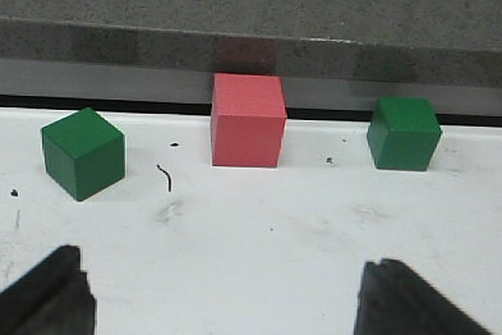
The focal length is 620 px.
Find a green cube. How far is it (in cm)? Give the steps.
Location: (84, 148)
Endpoints: (48, 171), (122, 133)
Size in pixels = √((122 − 48)² + (171 − 133)²) = 83 px
Real size ≈ 7.1 cm
Depth = focal length × real size ÷ size in pixels = 620 × 7.1 ÷ 83 = 53.0 cm
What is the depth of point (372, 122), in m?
0.599
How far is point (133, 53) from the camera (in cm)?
56.5
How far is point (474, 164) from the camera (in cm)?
60.5
